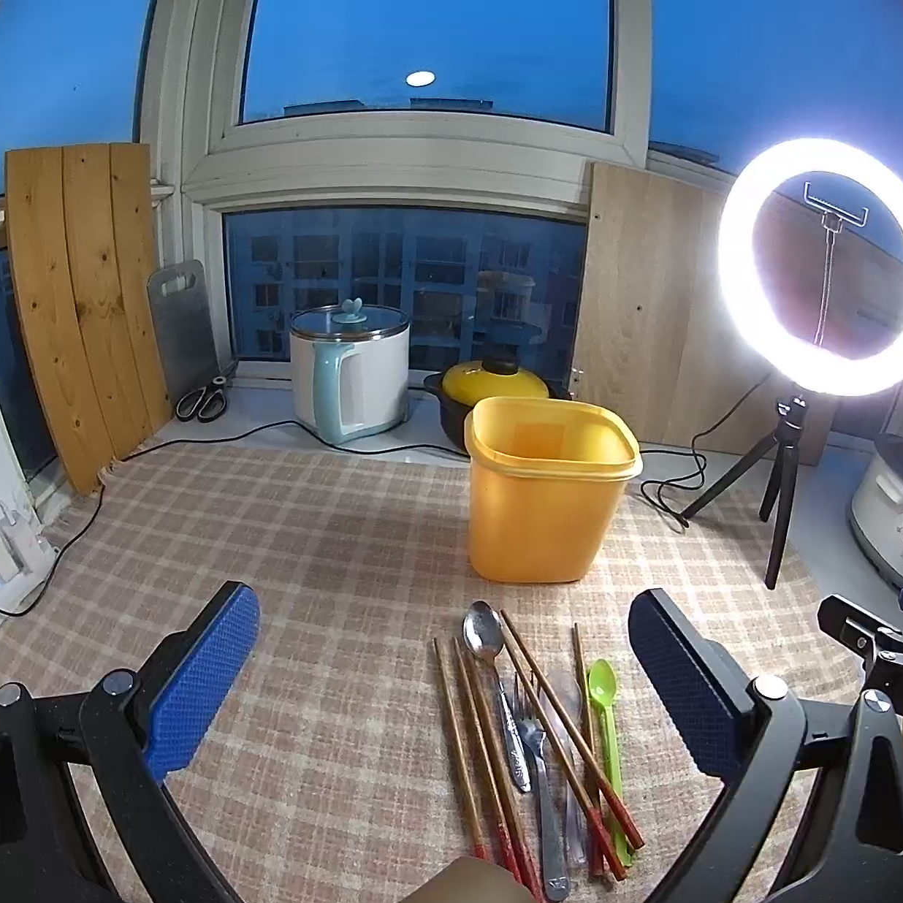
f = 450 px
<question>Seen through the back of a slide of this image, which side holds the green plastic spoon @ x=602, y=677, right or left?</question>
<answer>left</answer>
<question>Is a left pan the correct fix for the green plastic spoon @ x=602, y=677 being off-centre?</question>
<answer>no</answer>
